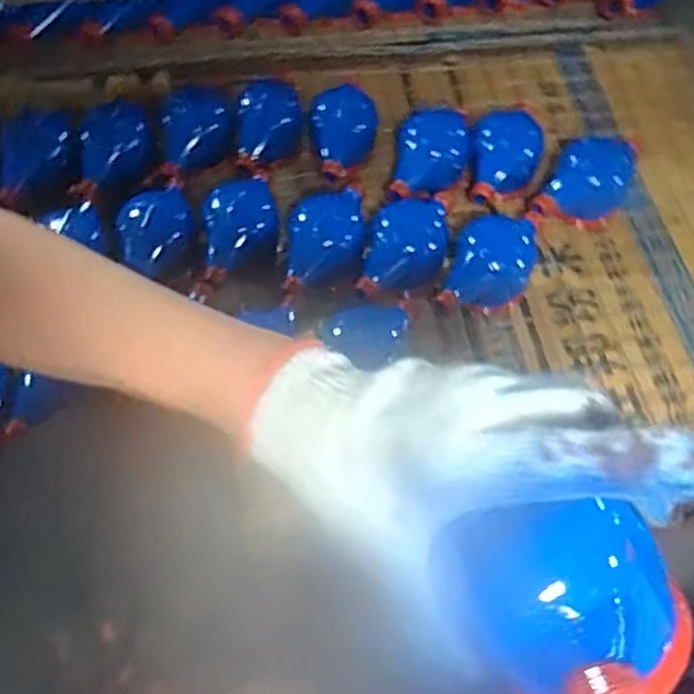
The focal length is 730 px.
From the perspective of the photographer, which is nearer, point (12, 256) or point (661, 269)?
point (12, 256)

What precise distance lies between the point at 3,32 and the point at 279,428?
95.6 cm

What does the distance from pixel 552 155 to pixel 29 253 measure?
0.720 metres

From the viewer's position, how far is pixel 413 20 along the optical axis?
1.041 m

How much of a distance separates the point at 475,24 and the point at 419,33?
81 millimetres

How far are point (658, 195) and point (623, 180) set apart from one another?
86mm

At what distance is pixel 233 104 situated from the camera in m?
0.844

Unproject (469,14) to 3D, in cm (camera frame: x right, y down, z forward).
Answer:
(17.4, -47.4, 103.6)

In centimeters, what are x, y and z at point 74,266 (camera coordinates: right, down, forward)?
(-12.1, -3.6, 32.2)

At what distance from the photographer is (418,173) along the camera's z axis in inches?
33.05

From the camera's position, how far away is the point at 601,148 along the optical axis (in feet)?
2.654

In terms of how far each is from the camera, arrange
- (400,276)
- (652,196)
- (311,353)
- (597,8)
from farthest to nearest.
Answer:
(597,8)
(652,196)
(400,276)
(311,353)

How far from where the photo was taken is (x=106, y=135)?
836 millimetres

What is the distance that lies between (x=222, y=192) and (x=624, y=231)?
1.492ft

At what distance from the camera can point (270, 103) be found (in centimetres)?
84.3

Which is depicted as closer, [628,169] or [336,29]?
[628,169]

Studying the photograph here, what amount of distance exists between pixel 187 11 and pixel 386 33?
283 mm

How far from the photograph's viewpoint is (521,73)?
3.170 ft

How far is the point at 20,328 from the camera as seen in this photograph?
0.324 m

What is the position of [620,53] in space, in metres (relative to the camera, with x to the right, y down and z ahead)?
(0.362, -0.390, 0.963)

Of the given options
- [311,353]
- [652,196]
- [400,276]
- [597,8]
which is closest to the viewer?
[311,353]

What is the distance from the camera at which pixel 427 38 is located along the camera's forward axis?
1.056 metres

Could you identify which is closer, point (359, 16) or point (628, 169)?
point (628, 169)
